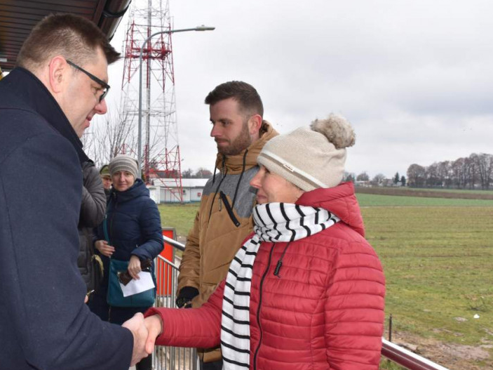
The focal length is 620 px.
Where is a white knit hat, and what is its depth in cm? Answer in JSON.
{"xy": [311, 153], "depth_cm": 187.1}
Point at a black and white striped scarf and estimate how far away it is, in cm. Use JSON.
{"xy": [240, 293], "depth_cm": 192.5}
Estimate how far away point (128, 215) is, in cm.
329.7
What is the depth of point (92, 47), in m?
1.735
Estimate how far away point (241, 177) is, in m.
2.374
